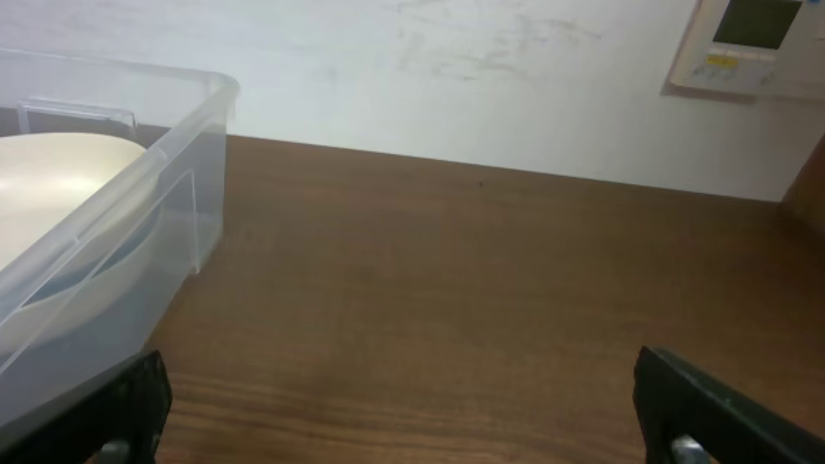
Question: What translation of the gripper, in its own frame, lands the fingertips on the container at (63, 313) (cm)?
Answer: left 15.2 cm, down 6.2 cm, forward 9.9 cm

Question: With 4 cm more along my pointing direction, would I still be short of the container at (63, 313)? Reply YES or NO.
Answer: YES

